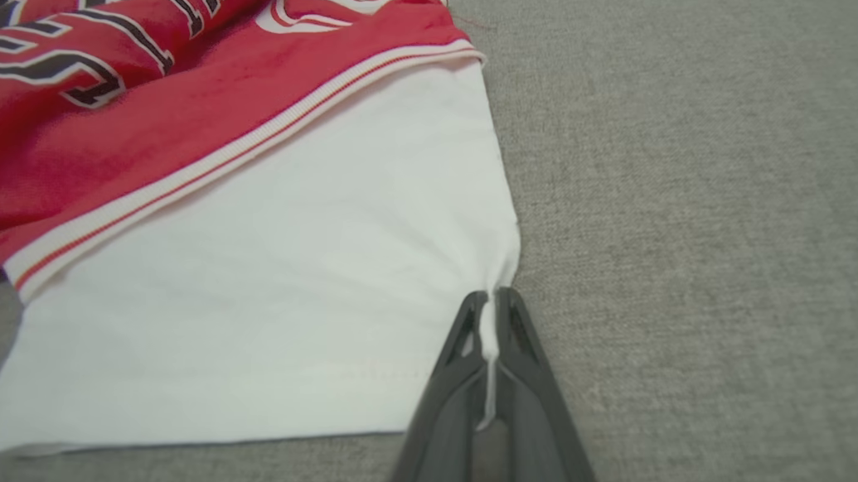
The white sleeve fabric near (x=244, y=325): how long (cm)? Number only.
12.0
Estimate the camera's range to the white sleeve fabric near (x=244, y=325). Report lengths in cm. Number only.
9.6
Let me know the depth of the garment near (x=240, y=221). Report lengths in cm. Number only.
11.3
